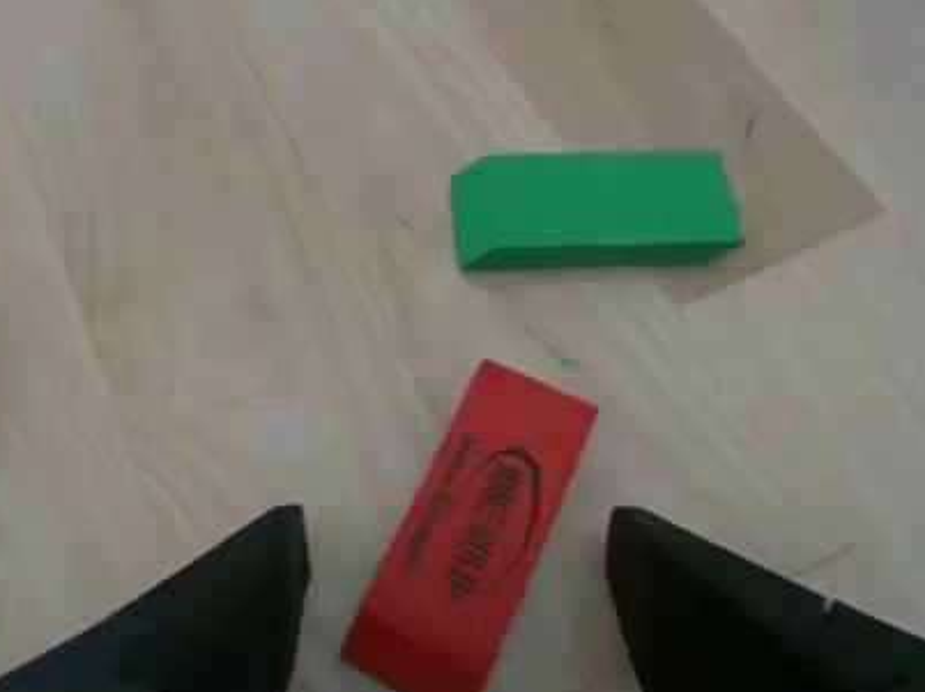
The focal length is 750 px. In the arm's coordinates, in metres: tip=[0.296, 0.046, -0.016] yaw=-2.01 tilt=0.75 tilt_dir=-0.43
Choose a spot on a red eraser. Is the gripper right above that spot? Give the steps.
Red eraser: pixel (472, 539)
Where the gripper would land: (450, 533)
Error right in the image ≈ 0.003 m
Error up in the image ≈ -0.001 m
Image right, in the arm's axes = (cos(yaw), sin(yaw)) = (cos(-2.01), sin(-2.01)) = (-0.425, -0.905)
Image up, in the arm's axes = (-sin(yaw), cos(yaw)) = (0.905, -0.425)
Move = error right × image right + error up × image up = 0.003 × (-0.425, -0.905) + (-0.001) × (0.905, -0.425) = (-0.002, -0.002) m
New position = tip + move = (0.296, 0.046) + (-0.002, -0.002) = (0.294, 0.044) m
Length of the move = √((-0.002)² + (-0.002)²) = 0.003 m
Lined up (within 0.02 m)? 0.003 < 0.02, so yes
